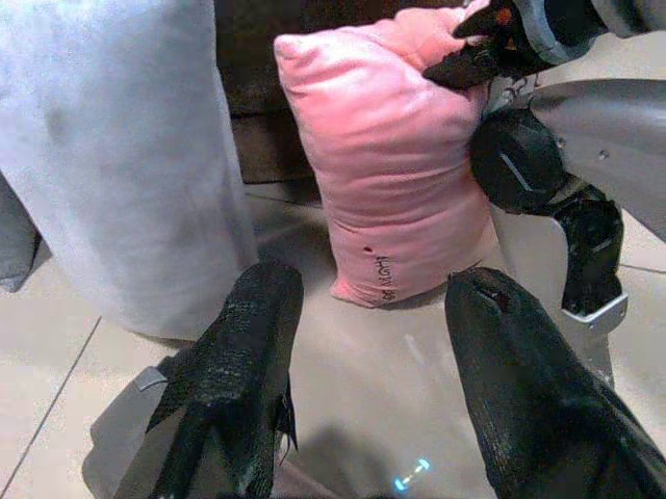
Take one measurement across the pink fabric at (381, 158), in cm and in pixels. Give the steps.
Actual span ~ 15.3 cm
Edge pixels: (316, 174), (469, 137)
Span in pixels = sqrt((469 - 316)**2 + (174 - 137)**2) = 157 px
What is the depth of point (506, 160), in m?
0.351
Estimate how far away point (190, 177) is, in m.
0.363
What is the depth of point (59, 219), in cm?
38.6
